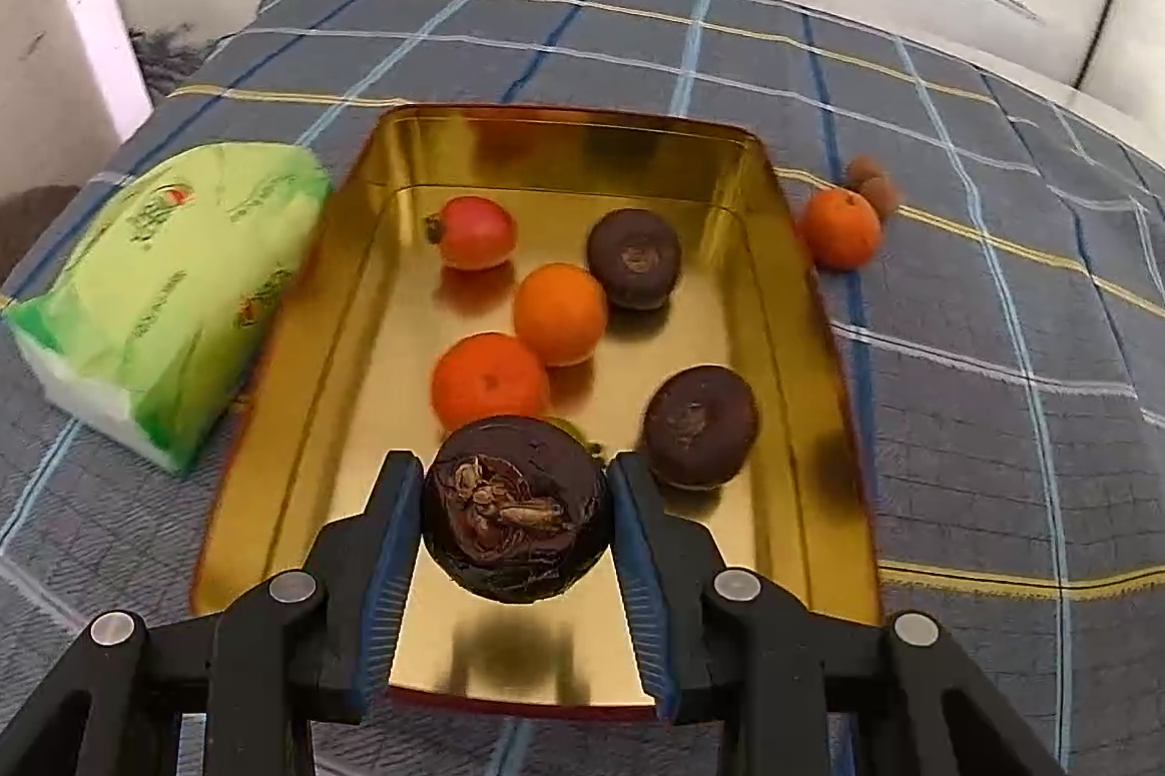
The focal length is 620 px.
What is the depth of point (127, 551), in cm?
17.9
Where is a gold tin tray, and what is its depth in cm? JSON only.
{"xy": [372, 311], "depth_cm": 25.3}
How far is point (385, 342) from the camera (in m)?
0.243
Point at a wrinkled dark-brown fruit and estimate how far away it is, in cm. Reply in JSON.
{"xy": [517, 510], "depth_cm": 10.3}
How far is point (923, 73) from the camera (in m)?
0.448
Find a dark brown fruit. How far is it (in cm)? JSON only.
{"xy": [633, 252], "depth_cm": 24.2}
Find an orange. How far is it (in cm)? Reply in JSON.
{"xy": [561, 306], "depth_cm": 21.6}
